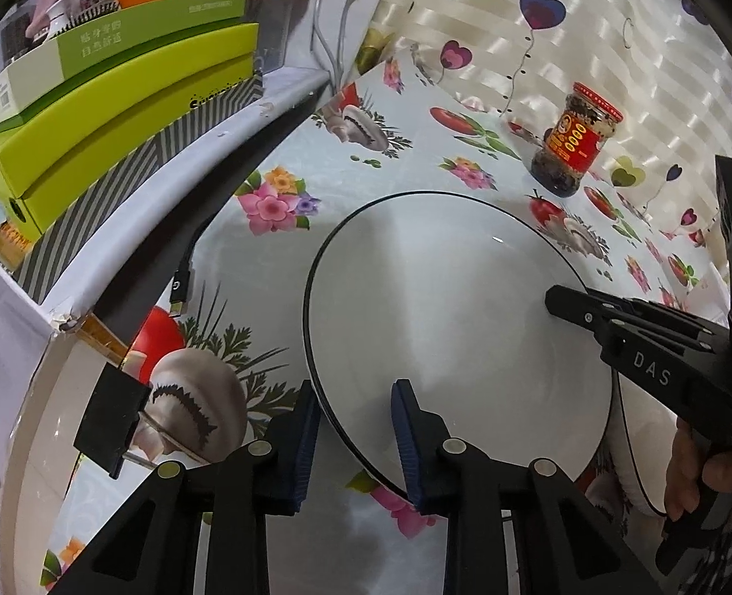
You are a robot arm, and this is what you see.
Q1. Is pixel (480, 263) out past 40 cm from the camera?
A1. No

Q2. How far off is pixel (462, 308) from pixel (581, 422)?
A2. 9.4 cm

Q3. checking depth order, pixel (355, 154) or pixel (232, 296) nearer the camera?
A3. Pixel (232, 296)

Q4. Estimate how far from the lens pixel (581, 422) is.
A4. 12.2 cm

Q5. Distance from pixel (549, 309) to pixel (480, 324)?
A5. 5.2 cm

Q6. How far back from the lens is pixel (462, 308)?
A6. 16.4 cm

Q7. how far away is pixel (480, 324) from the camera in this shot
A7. 16.1 cm

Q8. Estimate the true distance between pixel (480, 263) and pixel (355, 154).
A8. 13.6 cm

